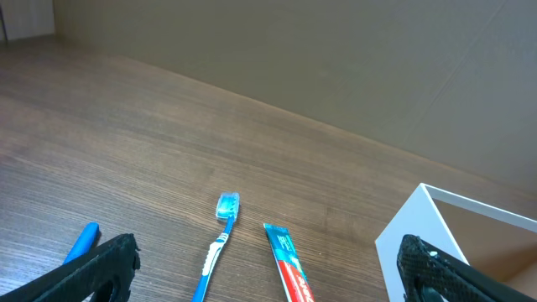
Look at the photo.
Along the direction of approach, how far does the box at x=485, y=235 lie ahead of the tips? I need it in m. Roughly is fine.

approx. 0.17m

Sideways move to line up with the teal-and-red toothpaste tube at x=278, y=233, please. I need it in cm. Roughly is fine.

right 1cm

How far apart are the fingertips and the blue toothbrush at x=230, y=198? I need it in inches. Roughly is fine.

approx. 9in

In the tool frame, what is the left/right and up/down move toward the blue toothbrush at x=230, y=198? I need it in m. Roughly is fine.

left 0.04m; down 0.12m

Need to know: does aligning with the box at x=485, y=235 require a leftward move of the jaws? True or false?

false

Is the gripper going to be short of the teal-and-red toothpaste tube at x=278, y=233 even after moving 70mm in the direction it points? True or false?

true

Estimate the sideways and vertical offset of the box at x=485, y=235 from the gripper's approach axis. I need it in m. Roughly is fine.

right 0.25m; down 0.15m

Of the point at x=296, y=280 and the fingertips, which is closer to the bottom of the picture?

the point at x=296, y=280

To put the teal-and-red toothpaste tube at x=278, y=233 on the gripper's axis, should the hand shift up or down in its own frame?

down

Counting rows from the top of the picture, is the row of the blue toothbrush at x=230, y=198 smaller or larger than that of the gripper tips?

smaller

